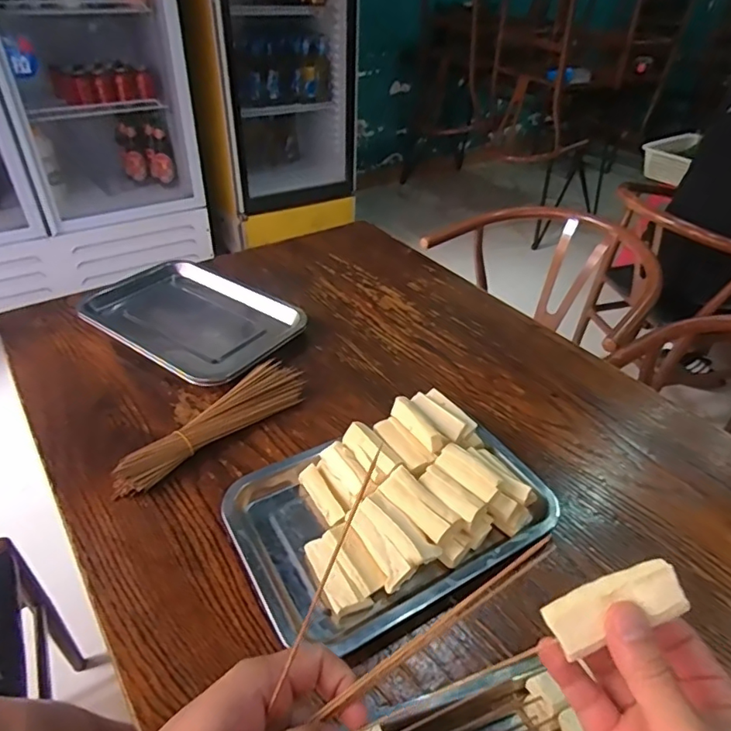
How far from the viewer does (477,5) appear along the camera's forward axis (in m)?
2.321

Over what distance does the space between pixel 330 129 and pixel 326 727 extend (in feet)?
7.478

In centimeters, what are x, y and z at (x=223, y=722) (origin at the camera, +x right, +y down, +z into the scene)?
(-7.1, 17.9, 25.8)

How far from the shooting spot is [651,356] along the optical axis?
963 millimetres

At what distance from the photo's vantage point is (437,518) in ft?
1.605

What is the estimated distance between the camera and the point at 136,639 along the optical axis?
43.0 centimetres

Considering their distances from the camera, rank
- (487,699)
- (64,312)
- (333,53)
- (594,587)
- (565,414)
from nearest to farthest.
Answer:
(594,587) < (487,699) < (565,414) < (64,312) < (333,53)

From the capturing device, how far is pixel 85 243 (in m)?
1.847

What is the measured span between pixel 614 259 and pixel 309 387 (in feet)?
4.305

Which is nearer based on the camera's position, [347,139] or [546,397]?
[546,397]

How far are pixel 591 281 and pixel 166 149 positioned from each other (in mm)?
1668

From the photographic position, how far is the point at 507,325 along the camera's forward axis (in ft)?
2.779

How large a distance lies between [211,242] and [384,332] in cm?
156.4

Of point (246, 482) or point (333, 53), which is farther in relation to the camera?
point (333, 53)

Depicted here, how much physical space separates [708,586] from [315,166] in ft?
6.961

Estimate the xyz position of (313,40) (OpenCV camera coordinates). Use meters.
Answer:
(-0.211, -1.328, 2.173)

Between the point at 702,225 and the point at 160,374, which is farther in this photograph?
the point at 702,225

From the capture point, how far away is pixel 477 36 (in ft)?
7.900

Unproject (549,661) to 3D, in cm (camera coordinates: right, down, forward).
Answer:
(10.1, 16.1, 28.0)

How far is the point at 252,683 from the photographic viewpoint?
0.277 m

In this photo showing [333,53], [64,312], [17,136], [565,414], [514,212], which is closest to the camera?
[565,414]

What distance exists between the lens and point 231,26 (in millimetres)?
2019

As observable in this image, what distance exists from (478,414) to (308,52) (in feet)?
6.855
